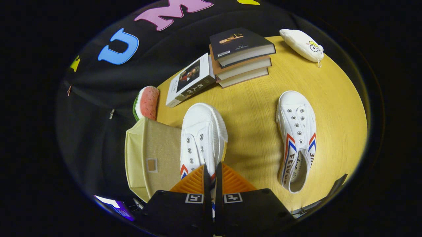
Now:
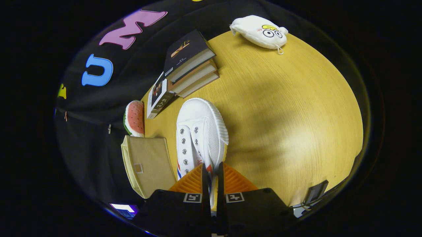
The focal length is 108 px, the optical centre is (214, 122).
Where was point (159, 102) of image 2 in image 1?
[192, 87]
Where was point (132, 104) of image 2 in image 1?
[148, 88]
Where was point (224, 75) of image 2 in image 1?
[273, 74]
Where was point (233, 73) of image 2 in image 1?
[282, 73]
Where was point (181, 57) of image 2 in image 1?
[239, 44]
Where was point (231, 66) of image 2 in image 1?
[279, 67]
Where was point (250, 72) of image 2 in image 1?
[298, 76]
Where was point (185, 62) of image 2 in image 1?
[247, 49]
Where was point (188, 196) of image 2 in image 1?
on the gripper
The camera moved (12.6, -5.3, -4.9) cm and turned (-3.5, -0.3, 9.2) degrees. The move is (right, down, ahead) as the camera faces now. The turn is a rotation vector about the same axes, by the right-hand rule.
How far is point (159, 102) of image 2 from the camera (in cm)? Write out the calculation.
Match in image 1: (192, 87)
Lens distortion: too large to triangulate
Depth ~ 39.7 cm
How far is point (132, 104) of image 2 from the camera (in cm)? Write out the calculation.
Match in image 1: (148, 88)
Lens distortion: too large to triangulate
Depth ~ 56.7 cm
